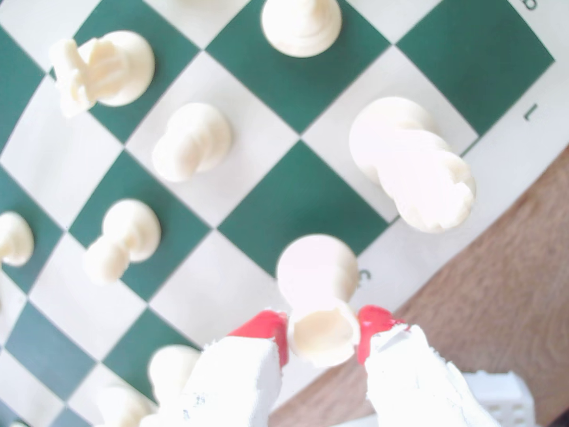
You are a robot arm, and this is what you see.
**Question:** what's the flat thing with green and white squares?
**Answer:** a chessboard

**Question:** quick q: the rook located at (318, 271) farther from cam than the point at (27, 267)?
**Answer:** nope

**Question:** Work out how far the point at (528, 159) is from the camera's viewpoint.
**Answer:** 13.1cm

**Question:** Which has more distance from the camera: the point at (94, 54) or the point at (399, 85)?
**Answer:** the point at (399, 85)

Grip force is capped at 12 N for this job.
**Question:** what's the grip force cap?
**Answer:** 12 N

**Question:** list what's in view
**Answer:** White chess pieces on a green and white board, a brown wood-look surface, and a white gripper with red tips.

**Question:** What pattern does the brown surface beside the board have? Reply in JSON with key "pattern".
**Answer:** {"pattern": "wood grain"}

